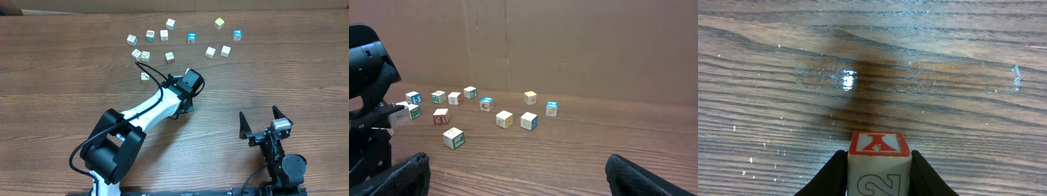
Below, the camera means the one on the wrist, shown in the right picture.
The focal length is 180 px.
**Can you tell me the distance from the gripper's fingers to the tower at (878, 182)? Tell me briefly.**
About 2 cm from the tower at (878, 182).

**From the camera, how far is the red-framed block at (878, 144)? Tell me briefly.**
About 9 cm.

